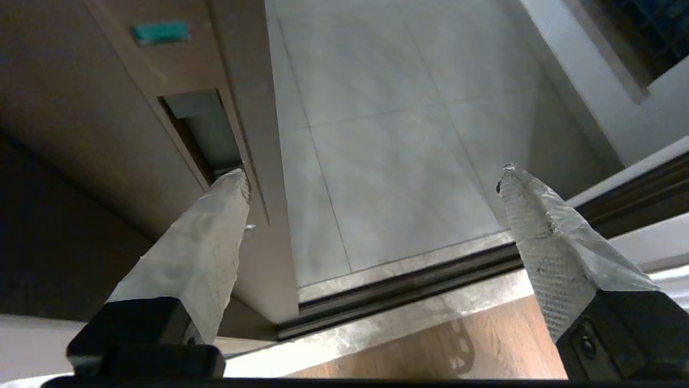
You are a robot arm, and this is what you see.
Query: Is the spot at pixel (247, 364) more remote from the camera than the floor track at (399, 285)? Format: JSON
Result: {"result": false}
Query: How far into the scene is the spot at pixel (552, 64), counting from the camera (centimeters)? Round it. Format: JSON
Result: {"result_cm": 158}
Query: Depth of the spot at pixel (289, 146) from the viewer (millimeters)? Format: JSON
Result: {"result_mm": 1286}
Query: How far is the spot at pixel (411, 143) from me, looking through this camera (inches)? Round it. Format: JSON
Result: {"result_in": 55}
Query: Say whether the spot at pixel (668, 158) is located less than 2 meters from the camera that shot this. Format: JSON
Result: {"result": true}
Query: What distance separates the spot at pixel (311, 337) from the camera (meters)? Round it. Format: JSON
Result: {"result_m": 1.12}
